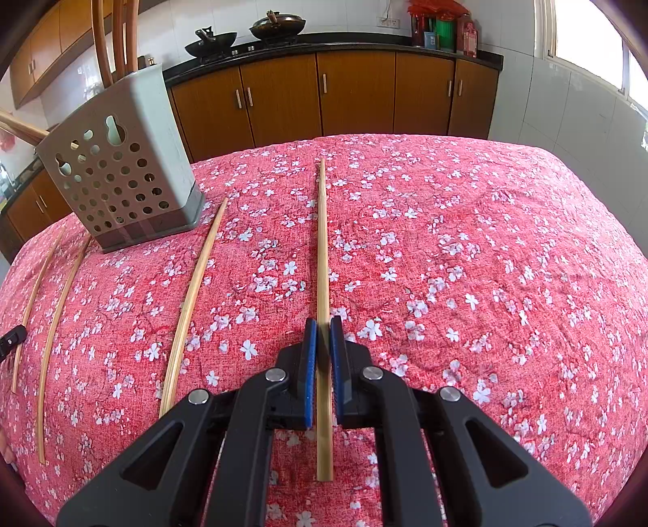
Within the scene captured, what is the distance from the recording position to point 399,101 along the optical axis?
113.7cm

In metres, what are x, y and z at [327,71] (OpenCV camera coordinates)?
(0.021, -0.961, 0.980)

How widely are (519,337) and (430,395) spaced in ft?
0.30

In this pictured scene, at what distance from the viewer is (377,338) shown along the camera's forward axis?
0.12 m

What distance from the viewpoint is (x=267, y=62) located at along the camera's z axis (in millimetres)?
900

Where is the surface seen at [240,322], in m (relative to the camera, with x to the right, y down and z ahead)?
(-0.048, 0.033, 0.136)

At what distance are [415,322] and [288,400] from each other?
0.278ft

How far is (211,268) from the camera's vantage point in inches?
6.46

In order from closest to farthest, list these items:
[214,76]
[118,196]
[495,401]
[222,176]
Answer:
[495,401] → [118,196] → [222,176] → [214,76]

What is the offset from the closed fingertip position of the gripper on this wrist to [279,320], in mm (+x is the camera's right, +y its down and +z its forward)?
(-25, -5, 6)

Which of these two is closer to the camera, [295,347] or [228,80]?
[295,347]

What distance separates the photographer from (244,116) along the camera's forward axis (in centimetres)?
110.2

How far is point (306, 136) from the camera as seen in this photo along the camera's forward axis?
1.25 m

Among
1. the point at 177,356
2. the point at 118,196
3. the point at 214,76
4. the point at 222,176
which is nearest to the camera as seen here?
the point at 177,356

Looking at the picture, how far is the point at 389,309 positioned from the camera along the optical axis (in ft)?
0.44

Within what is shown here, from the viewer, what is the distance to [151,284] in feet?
0.51

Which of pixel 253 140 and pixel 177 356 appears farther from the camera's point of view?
pixel 253 140

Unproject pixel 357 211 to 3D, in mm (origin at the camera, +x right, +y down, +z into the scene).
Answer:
(27, -41, 193)

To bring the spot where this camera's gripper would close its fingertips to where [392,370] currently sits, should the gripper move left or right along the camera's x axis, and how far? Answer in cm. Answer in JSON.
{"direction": "right", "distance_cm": 3.2}

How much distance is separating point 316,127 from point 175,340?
4.435 ft

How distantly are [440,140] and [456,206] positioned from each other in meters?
0.17

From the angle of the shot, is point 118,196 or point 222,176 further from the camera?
point 222,176

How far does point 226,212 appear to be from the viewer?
0.679 ft

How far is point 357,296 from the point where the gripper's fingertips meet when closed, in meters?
0.03

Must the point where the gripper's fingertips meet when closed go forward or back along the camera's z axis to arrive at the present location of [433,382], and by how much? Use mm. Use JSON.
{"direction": "back", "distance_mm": 25}

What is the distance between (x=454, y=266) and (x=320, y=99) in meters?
1.28

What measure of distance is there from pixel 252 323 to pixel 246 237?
0.07 m
